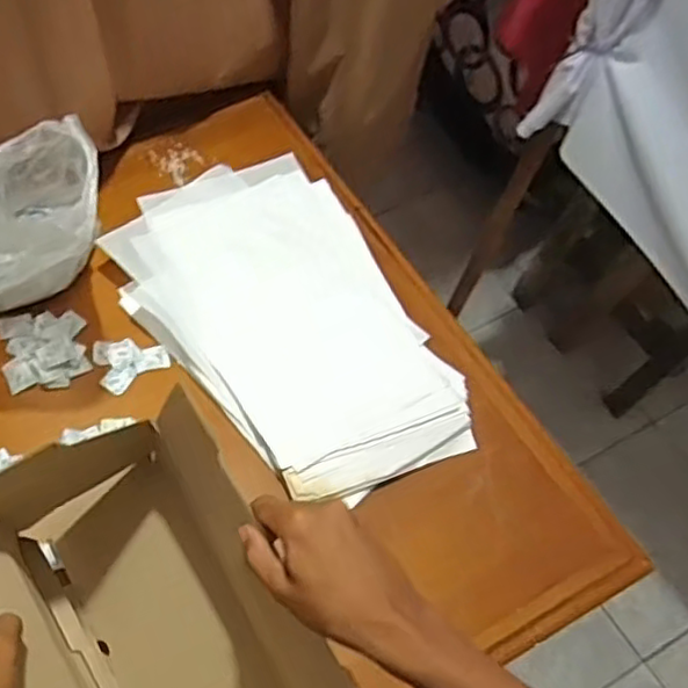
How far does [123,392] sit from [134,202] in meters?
0.249

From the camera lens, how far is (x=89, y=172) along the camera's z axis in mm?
624

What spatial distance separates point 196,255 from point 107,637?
0.450 m

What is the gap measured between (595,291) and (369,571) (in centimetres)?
146.3

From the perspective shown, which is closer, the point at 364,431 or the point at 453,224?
the point at 364,431

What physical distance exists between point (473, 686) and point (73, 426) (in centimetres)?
52.1

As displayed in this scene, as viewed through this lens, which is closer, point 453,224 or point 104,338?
point 104,338

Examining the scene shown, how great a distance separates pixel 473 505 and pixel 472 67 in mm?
1376

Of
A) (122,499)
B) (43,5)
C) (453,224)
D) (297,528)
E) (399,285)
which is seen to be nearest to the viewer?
(297,528)

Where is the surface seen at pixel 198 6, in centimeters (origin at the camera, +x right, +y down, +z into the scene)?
(-17.2, -37.0, 89.9)

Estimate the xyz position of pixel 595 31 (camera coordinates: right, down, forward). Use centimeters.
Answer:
(28.5, -35.8, 105.6)

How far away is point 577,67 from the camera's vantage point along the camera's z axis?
3.546 ft

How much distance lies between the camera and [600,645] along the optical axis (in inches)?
59.40

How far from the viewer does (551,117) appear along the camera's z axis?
1.122 meters

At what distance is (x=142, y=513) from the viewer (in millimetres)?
637

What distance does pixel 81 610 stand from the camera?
2.058 feet

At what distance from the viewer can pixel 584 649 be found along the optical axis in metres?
1.496

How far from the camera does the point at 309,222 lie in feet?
3.159

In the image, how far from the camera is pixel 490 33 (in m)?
1.860

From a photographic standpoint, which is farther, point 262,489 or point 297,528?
point 262,489

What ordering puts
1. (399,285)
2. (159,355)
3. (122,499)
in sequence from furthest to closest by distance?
(399,285) → (159,355) → (122,499)

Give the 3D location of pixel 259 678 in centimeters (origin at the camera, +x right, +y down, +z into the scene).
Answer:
(-7.1, 29.1, 60.2)

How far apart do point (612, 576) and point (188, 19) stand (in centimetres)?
75.8
